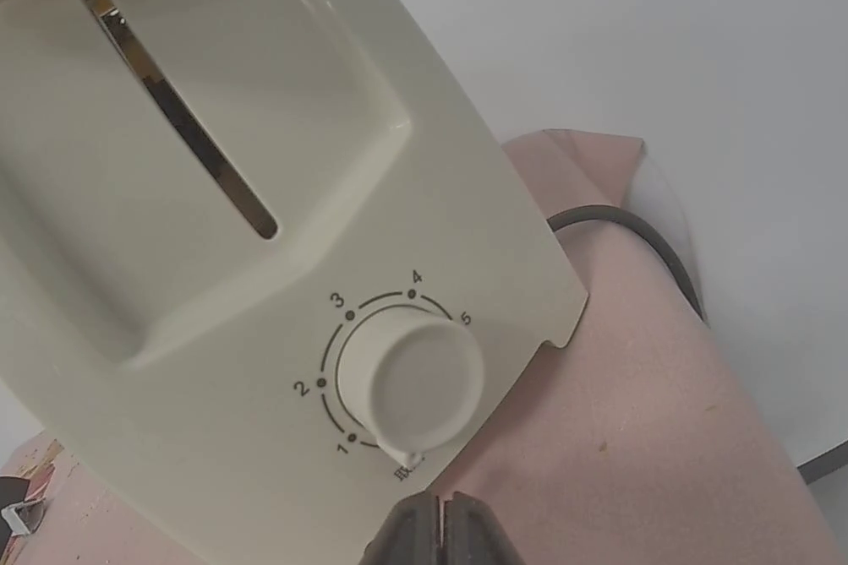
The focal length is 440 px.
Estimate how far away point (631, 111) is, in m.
0.317
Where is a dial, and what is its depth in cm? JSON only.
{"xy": [412, 381], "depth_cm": 8.5}
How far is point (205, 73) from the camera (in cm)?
7.5
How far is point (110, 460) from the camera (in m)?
0.069
